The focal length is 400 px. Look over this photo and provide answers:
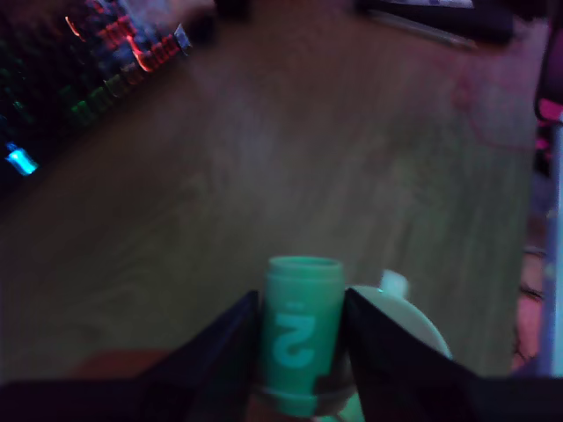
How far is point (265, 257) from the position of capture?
32.2 centimetres

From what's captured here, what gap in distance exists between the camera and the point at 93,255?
1.028 ft

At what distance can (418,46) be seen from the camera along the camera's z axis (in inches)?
20.25

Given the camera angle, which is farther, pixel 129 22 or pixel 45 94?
pixel 129 22

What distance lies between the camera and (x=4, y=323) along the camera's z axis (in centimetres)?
27.7

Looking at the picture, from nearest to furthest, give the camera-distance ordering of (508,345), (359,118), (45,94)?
(508,345)
(45,94)
(359,118)

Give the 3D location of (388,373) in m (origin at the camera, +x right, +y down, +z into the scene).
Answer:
(0.021, 0.033, 0.082)

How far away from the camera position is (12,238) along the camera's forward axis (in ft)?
1.041

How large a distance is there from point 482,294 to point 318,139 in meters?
0.206

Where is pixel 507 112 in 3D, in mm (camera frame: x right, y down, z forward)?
(249, -115, 446)

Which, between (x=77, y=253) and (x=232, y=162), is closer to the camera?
(x=77, y=253)

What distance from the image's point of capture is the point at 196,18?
1.557 ft

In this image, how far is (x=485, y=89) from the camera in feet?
1.535

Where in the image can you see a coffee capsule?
(300,344)

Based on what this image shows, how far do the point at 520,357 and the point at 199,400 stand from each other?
29.2cm

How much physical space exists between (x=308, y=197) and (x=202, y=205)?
0.311ft

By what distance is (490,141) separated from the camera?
416 mm

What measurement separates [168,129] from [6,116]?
0.135m
